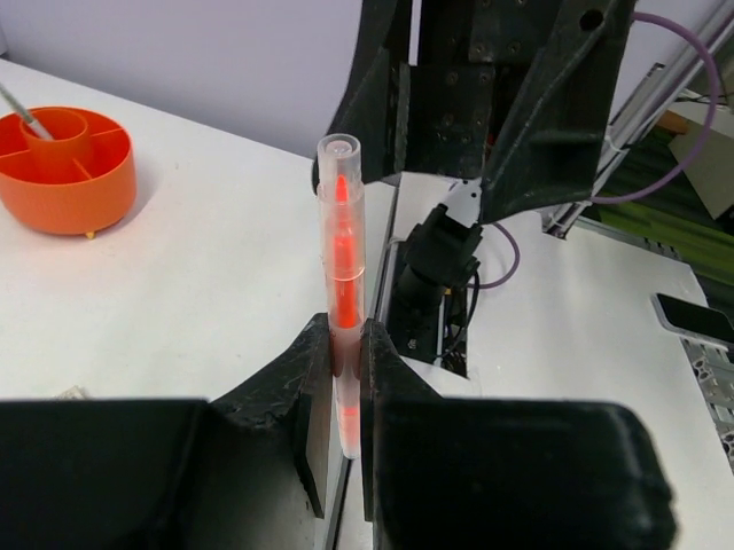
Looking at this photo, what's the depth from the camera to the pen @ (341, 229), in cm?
10.8 cm
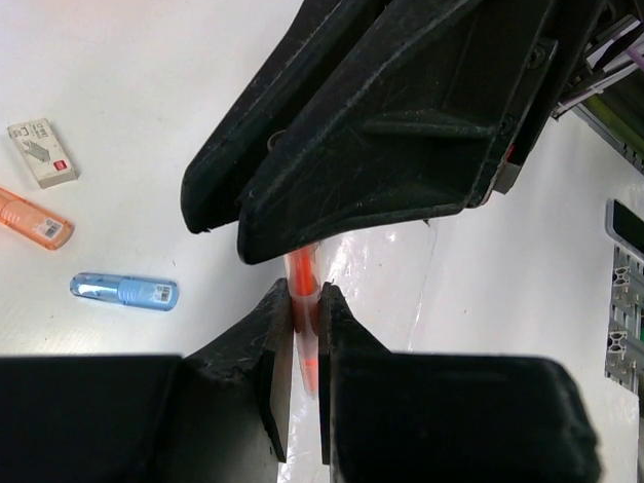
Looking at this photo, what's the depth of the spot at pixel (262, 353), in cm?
8.1 cm
